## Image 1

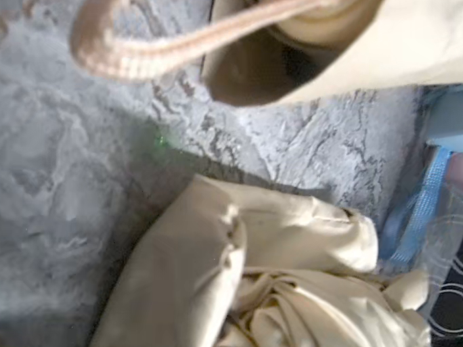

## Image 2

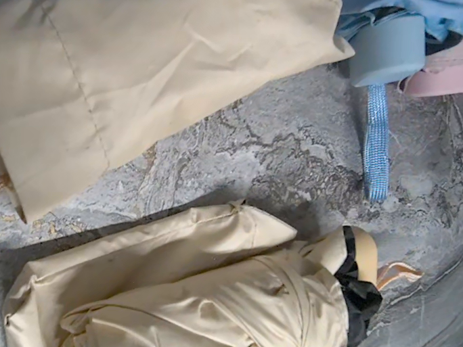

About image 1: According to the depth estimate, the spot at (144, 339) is 0.092 m from the camera.
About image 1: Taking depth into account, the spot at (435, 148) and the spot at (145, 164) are 0.243 m apart.
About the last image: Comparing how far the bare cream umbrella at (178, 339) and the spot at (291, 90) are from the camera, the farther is the spot at (291, 90).
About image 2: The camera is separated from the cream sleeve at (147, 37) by 0.160 m.
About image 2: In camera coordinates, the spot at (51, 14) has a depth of 0.143 m.
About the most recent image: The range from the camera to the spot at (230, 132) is 0.246 m.
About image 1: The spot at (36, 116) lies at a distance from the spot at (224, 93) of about 0.053 m.
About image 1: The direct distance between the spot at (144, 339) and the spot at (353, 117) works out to 0.138 m.
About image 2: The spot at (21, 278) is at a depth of 0.160 m.
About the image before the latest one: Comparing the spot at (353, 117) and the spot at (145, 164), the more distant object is the spot at (353, 117).
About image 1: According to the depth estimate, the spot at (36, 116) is 0.073 m from the camera.
